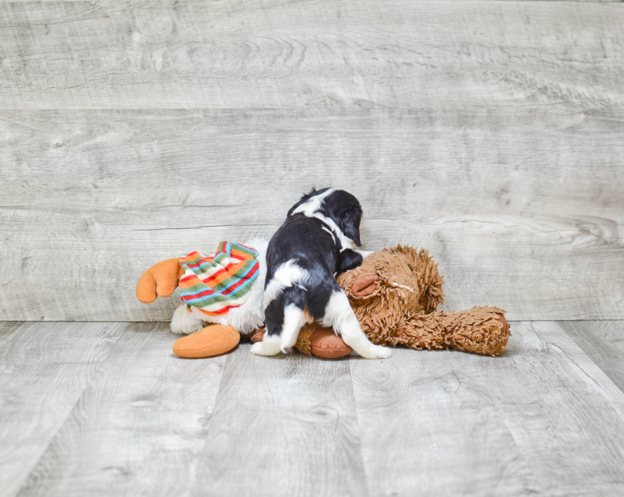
How far is the brown shaggy stuffed animal at x=406, y=310 from me, looking through this camera?
A. 1132 mm B. 2403 mm
=> A
How far is the black and white puppy at x=313, y=273 from me, looking through this camera?
A. 1060 mm B. 230 mm C. 107 mm D. 493 mm
=> A
real length of the brown shaggy stuffed animal at x=406, y=310?
A. 684 mm B. 1361 mm C. 343 mm
=> C
Give me the width of the black and white puppy at x=313, y=273, please.
A. 121 mm B. 174 mm C. 83 mm D. 252 mm
=> A
